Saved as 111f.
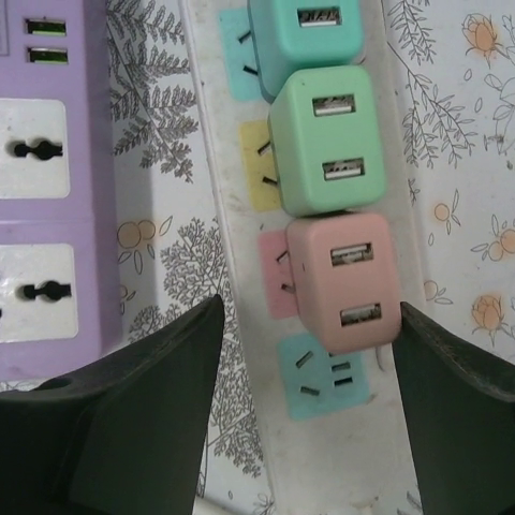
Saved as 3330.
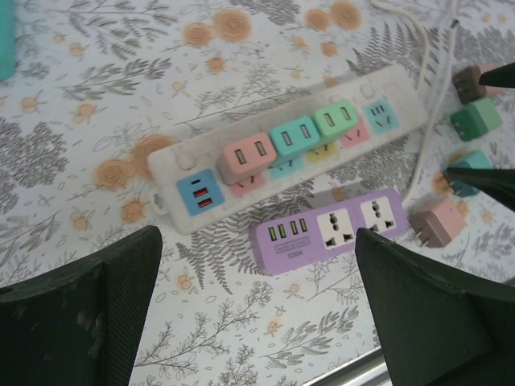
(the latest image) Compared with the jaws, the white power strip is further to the right in the image.
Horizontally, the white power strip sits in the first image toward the right.
